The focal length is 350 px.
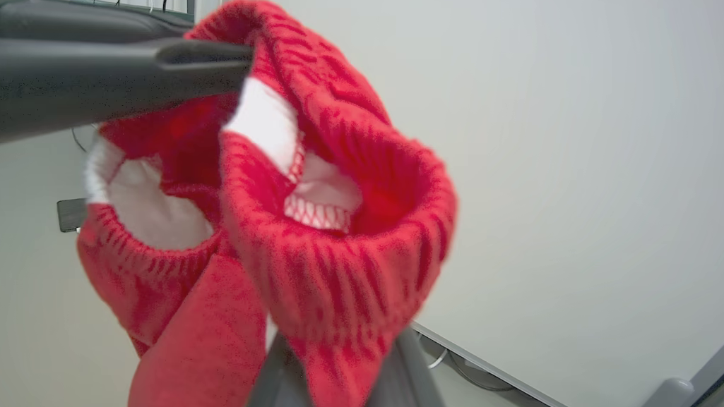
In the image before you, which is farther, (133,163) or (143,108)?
(133,163)

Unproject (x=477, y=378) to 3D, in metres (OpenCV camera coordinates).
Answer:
(0.247, 0.378, 0.738)

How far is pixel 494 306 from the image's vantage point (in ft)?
2.12

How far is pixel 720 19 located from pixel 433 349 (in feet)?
2.37

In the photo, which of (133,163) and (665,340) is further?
(665,340)

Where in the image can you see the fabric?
(323,244)

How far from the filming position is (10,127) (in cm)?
6.3

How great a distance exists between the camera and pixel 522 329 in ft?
2.08

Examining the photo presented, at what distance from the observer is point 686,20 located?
41.7 cm

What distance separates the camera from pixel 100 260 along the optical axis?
0.301 ft

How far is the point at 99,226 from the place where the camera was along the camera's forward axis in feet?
0.29

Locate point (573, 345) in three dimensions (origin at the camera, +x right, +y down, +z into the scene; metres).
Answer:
(0.366, 0.246, 0.595)

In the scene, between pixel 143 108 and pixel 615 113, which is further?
pixel 615 113

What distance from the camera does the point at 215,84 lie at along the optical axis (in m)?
0.08

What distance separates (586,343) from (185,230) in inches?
27.07

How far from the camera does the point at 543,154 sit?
537 millimetres

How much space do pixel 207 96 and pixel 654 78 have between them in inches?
22.47

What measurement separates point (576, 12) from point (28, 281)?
1.12m
